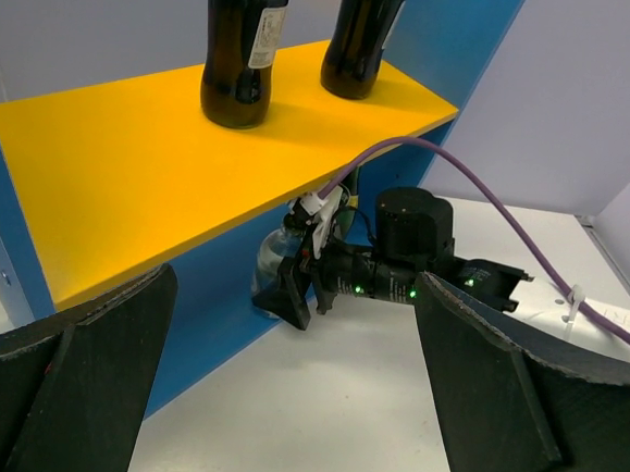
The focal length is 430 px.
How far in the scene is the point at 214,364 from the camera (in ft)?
1.70

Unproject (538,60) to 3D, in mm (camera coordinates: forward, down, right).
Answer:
(681, -284, 361)

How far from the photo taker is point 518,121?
0.77m

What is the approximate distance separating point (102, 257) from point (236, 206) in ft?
0.34

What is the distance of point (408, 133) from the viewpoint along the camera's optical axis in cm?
47.1

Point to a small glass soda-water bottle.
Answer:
(272,260)

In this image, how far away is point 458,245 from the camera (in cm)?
79.0

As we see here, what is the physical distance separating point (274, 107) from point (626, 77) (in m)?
0.66

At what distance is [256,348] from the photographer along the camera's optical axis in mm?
554

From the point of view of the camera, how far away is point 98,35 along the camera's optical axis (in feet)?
1.97

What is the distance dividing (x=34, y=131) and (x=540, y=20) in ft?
2.24

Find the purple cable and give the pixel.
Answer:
[400, 140]

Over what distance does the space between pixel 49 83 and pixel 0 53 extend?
0.223 feet

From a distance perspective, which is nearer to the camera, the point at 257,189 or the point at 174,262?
the point at 257,189

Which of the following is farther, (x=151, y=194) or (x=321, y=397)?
(x=321, y=397)

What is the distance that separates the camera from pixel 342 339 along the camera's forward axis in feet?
1.95

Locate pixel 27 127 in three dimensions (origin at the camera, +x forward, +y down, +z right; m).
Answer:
(0.324, -0.084, -0.224)

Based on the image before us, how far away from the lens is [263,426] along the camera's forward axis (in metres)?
0.49
